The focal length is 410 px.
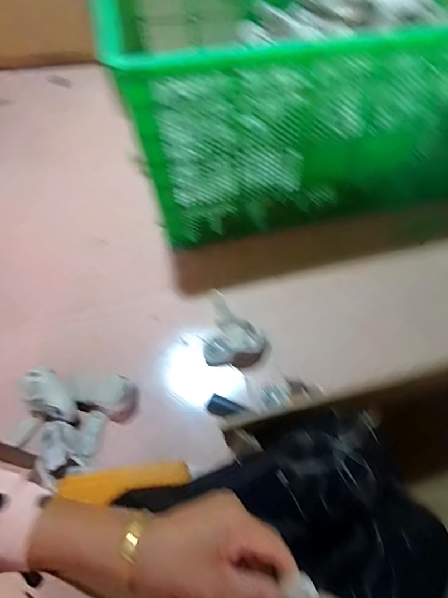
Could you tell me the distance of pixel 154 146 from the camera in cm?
84.7

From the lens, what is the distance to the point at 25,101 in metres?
1.48

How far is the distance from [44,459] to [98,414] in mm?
127

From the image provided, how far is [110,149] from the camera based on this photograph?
124.5cm

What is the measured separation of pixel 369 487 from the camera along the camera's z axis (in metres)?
0.46

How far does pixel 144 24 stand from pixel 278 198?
2.234 ft

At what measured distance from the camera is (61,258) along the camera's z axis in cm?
123.6

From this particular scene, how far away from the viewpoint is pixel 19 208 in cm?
128.9

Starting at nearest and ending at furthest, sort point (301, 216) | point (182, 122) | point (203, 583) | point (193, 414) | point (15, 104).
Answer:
1. point (203, 583)
2. point (182, 122)
3. point (193, 414)
4. point (301, 216)
5. point (15, 104)

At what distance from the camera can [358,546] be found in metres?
0.44

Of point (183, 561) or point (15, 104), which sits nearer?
point (183, 561)

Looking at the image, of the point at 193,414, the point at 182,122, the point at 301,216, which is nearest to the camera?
the point at 182,122

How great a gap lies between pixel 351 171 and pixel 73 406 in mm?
886

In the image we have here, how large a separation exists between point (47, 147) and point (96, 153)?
0.16 m

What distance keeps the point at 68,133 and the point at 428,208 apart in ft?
3.61

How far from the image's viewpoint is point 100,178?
48.82 inches

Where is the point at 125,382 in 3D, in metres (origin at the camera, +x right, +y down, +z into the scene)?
(-0.202, 0.171, 0.907)

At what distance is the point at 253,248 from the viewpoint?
3.885 ft

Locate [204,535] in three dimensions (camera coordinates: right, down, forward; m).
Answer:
(-0.013, 0.181, 0.333)

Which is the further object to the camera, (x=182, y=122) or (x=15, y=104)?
(x=15, y=104)

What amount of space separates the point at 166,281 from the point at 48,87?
35.63 inches

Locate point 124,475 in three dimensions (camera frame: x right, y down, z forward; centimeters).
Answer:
(-13.4, 24.3, 60.9)
